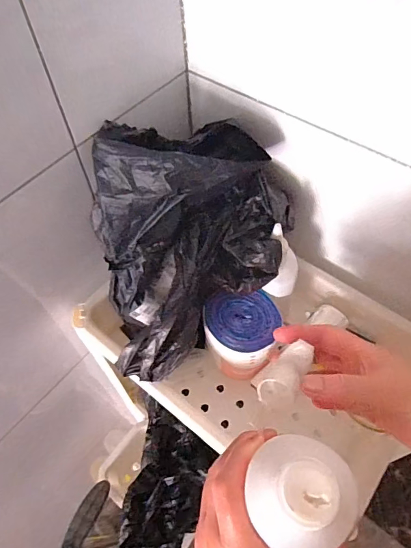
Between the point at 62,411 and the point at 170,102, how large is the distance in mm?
561

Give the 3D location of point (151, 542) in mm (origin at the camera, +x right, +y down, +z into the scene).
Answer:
(-71, 350, 534)

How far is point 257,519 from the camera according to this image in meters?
0.251

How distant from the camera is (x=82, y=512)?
58.5 centimetres

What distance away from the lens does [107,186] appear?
382 millimetres

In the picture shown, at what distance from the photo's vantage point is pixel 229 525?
0.855 feet

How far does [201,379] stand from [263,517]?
23.9 centimetres

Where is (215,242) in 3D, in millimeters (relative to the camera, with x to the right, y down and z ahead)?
(10, -31, 412)

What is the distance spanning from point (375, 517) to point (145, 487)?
2.896ft

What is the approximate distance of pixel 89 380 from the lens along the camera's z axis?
0.741m

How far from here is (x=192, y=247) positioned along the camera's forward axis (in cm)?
39.9

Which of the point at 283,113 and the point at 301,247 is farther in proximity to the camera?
the point at 301,247

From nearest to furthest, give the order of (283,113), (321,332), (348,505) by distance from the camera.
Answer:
(348,505)
(321,332)
(283,113)

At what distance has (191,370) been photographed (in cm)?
48.9

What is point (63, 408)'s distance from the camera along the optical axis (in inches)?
28.99

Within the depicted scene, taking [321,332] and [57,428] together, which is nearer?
[321,332]

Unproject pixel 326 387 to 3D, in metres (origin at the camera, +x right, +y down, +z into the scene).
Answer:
(0.090, 0.084, 0.305)

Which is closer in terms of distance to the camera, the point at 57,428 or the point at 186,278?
the point at 186,278

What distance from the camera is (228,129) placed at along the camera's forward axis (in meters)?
0.412

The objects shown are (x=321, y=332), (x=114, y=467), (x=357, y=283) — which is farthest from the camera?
(x=114, y=467)

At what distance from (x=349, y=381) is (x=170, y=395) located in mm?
227

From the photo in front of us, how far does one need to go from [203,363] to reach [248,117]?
11.13 inches

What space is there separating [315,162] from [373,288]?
0.554 feet
